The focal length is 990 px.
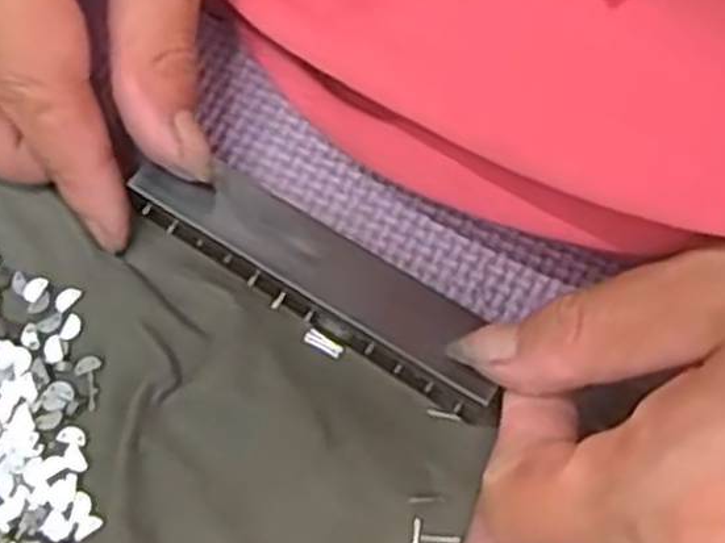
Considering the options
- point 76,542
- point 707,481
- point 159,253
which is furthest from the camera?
point 159,253

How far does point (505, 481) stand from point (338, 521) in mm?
47

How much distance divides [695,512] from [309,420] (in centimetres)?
9.2

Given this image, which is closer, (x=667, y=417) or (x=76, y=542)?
(x=667, y=417)

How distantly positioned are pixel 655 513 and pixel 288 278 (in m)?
0.098

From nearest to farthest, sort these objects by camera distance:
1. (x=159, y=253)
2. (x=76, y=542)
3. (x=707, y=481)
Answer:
1. (x=707, y=481)
2. (x=76, y=542)
3. (x=159, y=253)

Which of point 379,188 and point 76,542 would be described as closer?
point 76,542

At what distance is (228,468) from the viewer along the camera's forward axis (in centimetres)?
22.0

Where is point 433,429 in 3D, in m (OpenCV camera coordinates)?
(0.016, 0.036, 0.227)

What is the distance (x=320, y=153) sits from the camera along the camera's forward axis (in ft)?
0.836

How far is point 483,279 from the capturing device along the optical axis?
0.244 metres

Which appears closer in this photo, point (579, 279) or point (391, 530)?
point (391, 530)

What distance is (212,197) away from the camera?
0.229m

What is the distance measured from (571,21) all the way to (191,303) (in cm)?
10.6

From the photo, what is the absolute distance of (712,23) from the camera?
0.533 feet

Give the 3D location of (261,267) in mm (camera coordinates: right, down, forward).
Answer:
(-24, -1, 228)

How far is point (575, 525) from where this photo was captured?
0.577 feet

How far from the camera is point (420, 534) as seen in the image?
21.6cm

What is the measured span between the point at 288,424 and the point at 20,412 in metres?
0.061

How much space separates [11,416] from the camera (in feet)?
0.726

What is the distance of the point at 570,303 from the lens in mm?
198

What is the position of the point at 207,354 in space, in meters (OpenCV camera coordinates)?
(-0.036, 0.019, 0.228)

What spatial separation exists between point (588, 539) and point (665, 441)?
25mm
